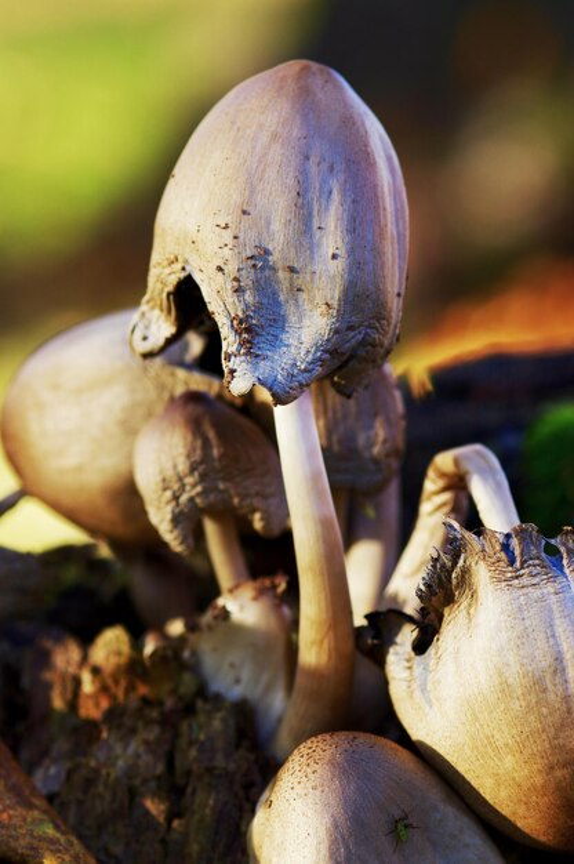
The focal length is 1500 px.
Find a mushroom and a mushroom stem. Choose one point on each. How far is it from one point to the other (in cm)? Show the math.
Mushroom: pixel (291, 304), depth ≈ 17.3 cm
Mushroom stem: pixel (313, 584), depth ≈ 18.9 cm
Difference in the image plane ≈ 3.4 cm
Depth difference = 18.9 - 17.3 = 1.6 cm
Distance = √(difference in the image plane² + depth difference²) = √(3.4² + 1.6²) = 3.8 cm
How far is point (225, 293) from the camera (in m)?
0.174
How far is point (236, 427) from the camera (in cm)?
20.7
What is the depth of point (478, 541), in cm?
16.6
